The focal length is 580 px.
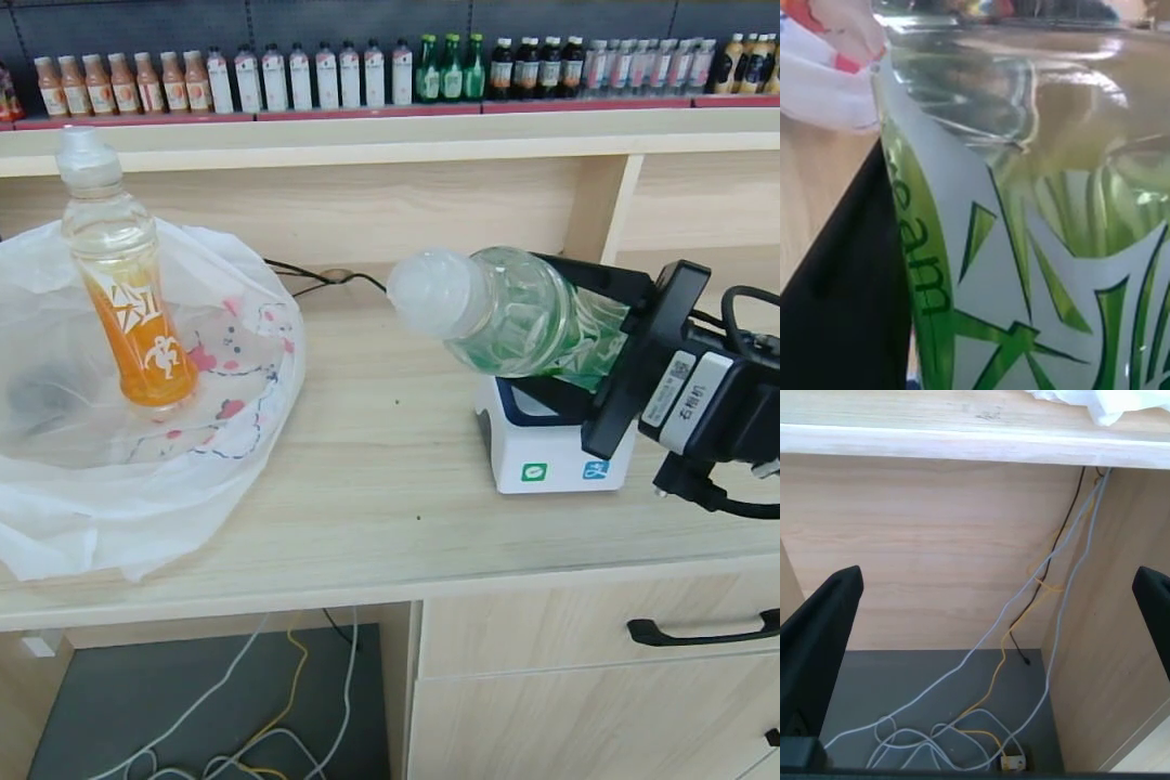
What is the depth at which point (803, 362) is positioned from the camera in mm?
71

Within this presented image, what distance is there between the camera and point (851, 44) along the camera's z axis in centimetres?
43.1

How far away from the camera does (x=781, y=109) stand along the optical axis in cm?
31.6

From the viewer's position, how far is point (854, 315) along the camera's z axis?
0.078 meters

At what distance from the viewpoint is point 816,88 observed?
30.6 cm

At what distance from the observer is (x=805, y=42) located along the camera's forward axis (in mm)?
282

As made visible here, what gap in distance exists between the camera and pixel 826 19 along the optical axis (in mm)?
427
